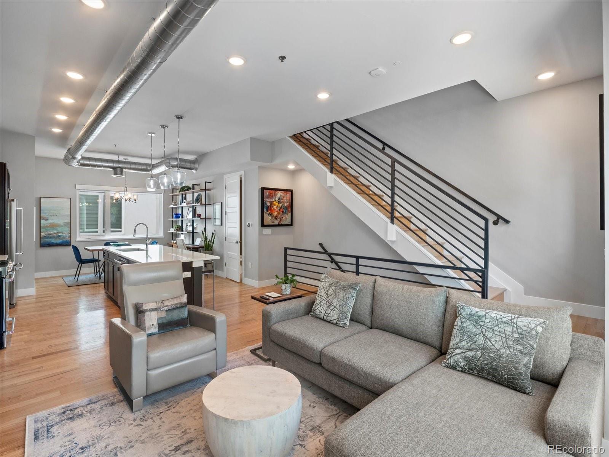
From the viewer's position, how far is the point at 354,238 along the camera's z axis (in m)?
5.96

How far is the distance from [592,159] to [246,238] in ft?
18.7

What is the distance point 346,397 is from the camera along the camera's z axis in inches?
87.0

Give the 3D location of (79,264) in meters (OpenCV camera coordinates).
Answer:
(-5.23, 0.85, 7.31)

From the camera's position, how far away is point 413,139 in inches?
203

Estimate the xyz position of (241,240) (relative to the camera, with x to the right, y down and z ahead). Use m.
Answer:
(-1.39, 0.27, 6.96)

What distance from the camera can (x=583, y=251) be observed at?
375 centimetres

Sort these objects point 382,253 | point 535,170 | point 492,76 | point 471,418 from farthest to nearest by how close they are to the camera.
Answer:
point 382,253
point 535,170
point 492,76
point 471,418

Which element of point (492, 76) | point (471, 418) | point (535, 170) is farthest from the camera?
point (535, 170)

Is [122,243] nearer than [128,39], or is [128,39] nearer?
[128,39]

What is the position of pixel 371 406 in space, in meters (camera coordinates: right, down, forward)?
(0.35, 0.92, 1.62)

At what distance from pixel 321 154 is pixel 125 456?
5055mm

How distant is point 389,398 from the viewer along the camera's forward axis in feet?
5.52

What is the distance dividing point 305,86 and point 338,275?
2.17 metres

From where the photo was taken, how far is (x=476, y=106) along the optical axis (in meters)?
4.45

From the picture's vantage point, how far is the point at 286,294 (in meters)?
3.39

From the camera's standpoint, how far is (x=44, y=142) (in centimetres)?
618

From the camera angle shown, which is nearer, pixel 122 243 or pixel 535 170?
pixel 535 170

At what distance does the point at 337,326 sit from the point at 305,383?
56 cm

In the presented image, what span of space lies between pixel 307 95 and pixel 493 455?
3724 mm

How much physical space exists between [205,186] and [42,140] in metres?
3.24

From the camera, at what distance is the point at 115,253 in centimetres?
489
